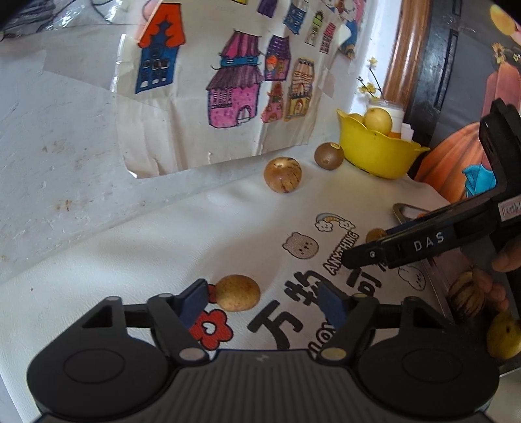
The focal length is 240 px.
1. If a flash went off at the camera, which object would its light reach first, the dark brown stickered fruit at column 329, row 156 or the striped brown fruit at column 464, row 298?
the striped brown fruit
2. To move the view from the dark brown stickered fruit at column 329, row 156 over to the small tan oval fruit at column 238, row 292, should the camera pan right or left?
left
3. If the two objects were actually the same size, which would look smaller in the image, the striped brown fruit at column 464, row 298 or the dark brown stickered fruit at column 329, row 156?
the dark brown stickered fruit
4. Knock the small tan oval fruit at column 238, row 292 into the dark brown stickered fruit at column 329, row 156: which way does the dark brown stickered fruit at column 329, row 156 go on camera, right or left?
right
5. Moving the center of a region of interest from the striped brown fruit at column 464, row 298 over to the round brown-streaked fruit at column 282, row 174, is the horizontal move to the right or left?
left
